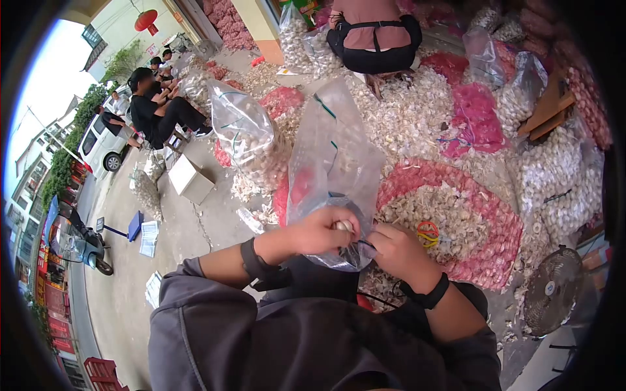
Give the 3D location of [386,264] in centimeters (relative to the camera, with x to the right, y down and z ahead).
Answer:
(12.0, 11.5, 30.0)

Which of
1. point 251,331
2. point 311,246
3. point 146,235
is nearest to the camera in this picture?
point 251,331

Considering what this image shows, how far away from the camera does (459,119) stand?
923mm

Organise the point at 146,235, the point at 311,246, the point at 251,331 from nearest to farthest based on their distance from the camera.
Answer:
the point at 251,331 → the point at 311,246 → the point at 146,235

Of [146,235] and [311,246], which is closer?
[311,246]

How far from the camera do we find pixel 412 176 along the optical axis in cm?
88.3

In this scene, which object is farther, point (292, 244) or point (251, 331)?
point (292, 244)

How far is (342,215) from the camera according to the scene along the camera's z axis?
322 millimetres

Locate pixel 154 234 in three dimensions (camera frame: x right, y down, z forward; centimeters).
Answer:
(-177.0, 44.8, 170.2)

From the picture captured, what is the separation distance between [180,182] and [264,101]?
92.8cm

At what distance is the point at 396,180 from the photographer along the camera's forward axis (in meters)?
0.860

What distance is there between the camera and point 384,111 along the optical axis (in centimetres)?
111.0

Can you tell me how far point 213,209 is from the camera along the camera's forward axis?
4.038ft

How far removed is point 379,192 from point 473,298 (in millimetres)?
603

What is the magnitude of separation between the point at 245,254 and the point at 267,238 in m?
0.045

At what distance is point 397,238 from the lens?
292 millimetres

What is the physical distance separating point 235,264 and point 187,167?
1188mm

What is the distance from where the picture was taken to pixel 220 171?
4.491 ft

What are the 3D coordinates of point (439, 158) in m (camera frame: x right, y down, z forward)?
(0.692, -0.195, 0.923)

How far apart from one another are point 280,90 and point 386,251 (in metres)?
1.640

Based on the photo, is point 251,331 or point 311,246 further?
point 311,246

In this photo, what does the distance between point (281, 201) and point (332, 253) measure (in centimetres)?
71.7

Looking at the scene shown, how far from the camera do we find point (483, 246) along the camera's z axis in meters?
0.582
